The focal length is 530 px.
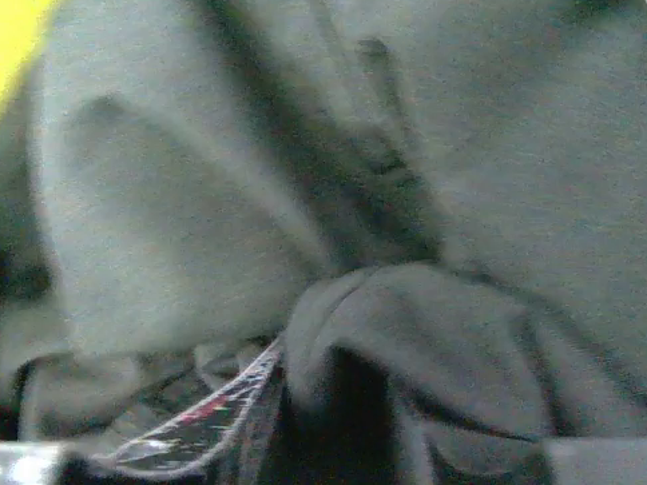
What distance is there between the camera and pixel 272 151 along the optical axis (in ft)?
0.452

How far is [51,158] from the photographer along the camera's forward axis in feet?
0.461

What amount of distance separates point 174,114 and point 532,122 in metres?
0.089

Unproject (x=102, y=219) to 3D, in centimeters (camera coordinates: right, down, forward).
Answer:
(-5.6, -0.6, 13.6)

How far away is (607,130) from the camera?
11.7 centimetres

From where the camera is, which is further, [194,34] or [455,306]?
[194,34]

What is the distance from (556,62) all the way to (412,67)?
0.108 feet

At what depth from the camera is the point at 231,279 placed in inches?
5.16

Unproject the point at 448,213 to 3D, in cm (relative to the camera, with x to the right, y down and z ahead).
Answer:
(2.9, -0.7, 12.1)

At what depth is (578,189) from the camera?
0.116 metres

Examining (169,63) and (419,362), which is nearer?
(419,362)

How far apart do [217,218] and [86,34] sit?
62 mm

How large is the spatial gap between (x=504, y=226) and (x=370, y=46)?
0.055 metres

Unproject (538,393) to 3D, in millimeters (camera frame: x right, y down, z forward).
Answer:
(41, 29, 95)

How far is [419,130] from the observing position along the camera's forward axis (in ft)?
0.405

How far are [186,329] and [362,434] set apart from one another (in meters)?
0.050

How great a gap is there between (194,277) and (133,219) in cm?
2.2

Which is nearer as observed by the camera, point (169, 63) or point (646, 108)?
point (646, 108)

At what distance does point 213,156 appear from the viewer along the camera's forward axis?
0.451 feet

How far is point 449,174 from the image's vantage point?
121 mm

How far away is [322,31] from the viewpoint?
138 millimetres
